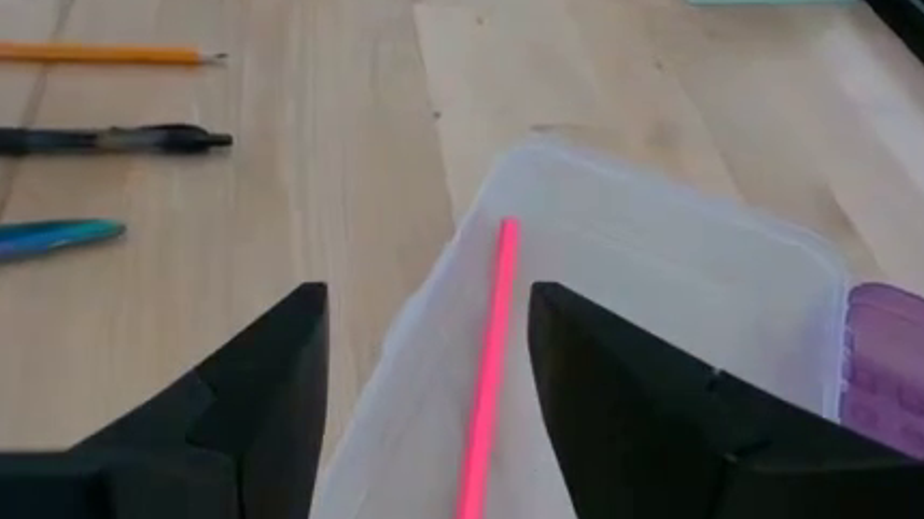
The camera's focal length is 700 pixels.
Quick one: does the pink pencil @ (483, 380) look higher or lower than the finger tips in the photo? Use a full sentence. The pink pencil @ (483, 380) is lower in the photo.
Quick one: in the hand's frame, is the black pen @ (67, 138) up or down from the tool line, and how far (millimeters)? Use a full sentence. The TCP, moving up or down in the end effector's frame to center on the black pen @ (67, 138), needs to go 30 millimeters down.
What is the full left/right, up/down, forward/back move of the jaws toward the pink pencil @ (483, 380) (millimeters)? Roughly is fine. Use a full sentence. Expressed in the hand's own frame, the displacement to the pink pencil @ (483, 380) is 33 millimeters right, 96 millimeters down and 114 millimeters forward.
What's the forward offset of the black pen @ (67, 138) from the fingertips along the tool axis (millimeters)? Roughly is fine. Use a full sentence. In the gripper's forward direction, the gap from the tips to the black pen @ (67, 138) measures 196 millimeters.
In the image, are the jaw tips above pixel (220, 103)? No.
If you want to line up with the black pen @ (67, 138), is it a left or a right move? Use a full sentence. In the photo, the black pen @ (67, 138) is found to the left of the gripper.
